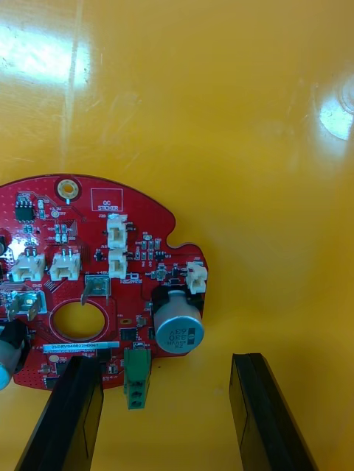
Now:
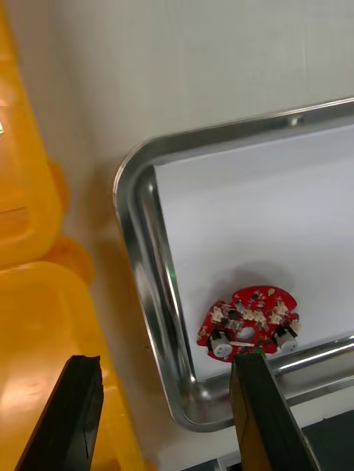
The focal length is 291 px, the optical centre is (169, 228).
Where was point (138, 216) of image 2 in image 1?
out of view
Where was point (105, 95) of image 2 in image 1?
out of view
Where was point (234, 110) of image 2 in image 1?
out of view
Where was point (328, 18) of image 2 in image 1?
out of view
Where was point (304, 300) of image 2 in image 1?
out of view
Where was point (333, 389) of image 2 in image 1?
out of view
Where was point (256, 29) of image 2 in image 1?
out of view
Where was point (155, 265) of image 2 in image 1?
out of view
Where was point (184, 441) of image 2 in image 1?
out of view
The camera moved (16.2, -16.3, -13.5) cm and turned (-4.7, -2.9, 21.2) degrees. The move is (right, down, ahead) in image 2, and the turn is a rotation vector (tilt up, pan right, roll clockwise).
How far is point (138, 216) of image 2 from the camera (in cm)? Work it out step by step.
In image 1: out of view, so can't triangulate
Depth by eye ≈ 20.1 cm
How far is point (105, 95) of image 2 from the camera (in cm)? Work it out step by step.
In image 1: out of view, so can't triangulate
Depth by eye ≈ 19.6 cm
